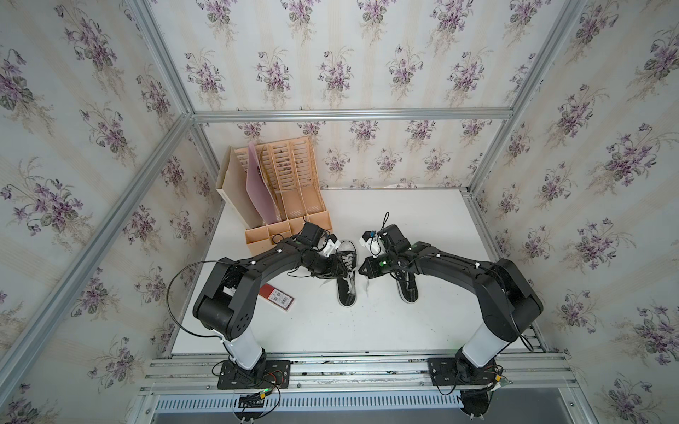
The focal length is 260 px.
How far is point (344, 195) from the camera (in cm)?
123.3
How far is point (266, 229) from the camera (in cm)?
96.8
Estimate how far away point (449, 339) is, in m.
0.818
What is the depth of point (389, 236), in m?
0.729
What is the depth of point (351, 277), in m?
0.880
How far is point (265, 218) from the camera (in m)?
0.968
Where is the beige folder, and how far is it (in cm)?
(231, 183), 87.7 cm
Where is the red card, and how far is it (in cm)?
(271, 293), 88.9 cm
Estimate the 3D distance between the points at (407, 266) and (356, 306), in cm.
30.0
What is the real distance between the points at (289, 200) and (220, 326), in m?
0.810
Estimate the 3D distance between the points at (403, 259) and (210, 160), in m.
0.891
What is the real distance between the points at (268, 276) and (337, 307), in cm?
40.5
